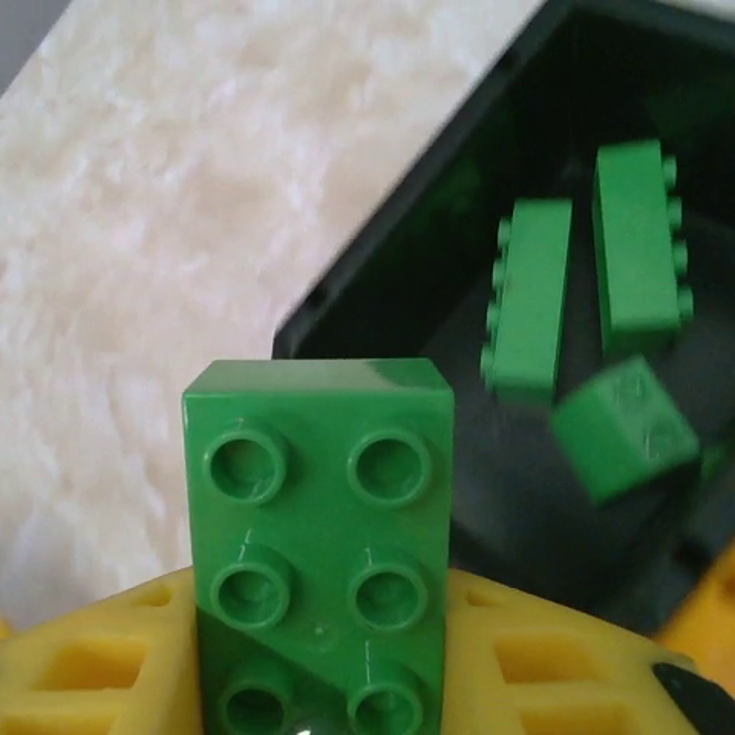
**Question:** If every pixel's x is replaced by the image width minus x, which side of the green brick @ (518, 359) does the green lego @ (322, 458) land on, right or left?
A. right B. left
**Answer:** A

**Question:** Pulled directly away from the camera, would the green brick @ (518, 359) lead the way ahead of the green lego @ (322, 458)?
A. no B. yes
**Answer:** B

**Question:** An arrow in the image starts at the green brick @ (518, 359) and ends at the green lego @ (322, 458). Ignoring vertical movement, which way does it point, right or left?
A. left B. right
**Answer:** A

**Question:** Is the black container @ (601, 72) closest to the right or left edge of the photo?
A. left B. right
**Answer:** B

